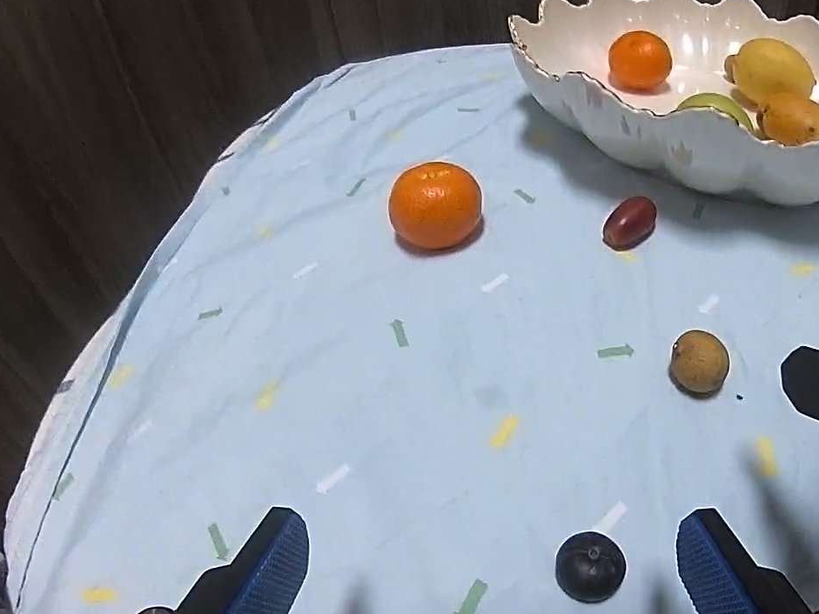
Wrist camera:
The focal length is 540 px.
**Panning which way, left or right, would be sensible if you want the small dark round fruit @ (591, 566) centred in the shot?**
Right

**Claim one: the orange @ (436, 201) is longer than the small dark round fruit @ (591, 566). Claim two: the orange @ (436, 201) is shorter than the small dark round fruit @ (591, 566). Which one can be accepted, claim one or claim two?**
Claim one

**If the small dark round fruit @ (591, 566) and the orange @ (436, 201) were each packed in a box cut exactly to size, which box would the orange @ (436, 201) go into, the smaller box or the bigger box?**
The bigger box

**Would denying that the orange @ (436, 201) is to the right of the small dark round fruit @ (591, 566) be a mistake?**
No

